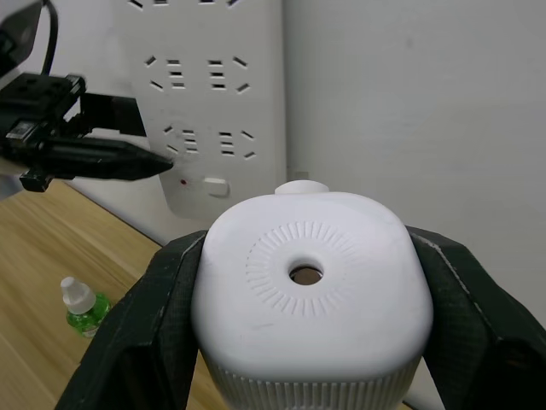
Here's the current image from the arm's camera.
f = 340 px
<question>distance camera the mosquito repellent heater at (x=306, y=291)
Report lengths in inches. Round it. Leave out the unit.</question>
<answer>3</answer>
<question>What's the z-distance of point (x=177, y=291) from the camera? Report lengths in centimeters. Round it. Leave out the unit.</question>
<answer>7</answer>
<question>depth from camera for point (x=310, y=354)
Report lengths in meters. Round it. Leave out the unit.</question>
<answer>0.07</answer>
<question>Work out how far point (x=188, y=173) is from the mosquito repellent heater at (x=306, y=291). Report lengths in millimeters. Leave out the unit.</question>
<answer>169</answer>
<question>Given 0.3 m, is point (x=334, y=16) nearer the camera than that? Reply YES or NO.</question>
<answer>YES.</answer>
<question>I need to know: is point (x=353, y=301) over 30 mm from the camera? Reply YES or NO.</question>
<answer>YES.</answer>
